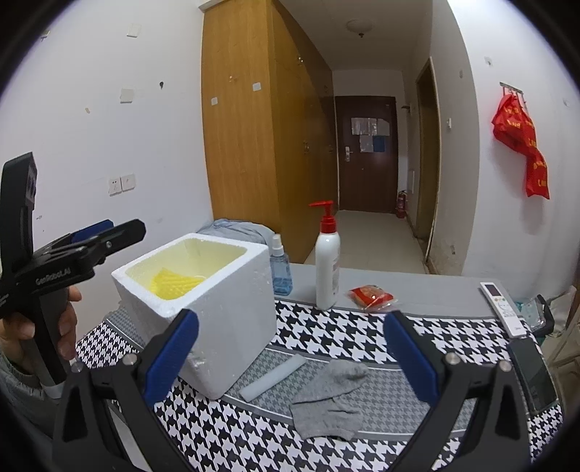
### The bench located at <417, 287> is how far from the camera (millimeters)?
437 millimeters

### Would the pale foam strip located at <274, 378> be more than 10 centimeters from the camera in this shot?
yes

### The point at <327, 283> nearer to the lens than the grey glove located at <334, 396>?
no

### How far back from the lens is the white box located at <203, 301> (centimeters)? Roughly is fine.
20 centimeters

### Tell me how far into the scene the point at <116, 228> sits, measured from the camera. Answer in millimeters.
127 millimeters

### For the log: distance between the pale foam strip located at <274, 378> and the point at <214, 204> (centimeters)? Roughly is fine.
162 centimeters

